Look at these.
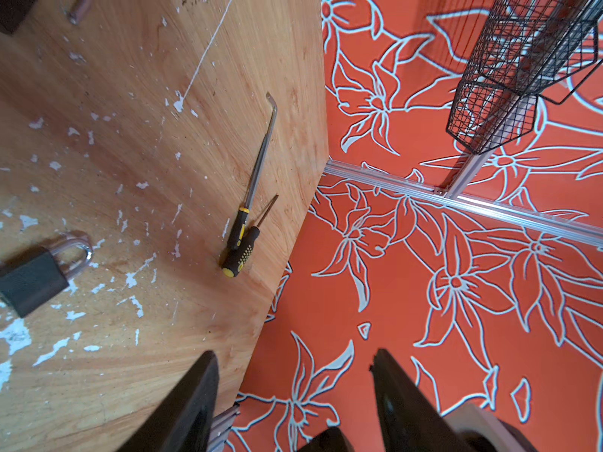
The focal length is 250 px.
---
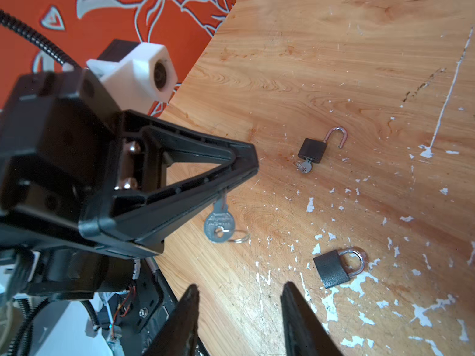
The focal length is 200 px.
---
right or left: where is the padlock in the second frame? right
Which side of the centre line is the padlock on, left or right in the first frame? left
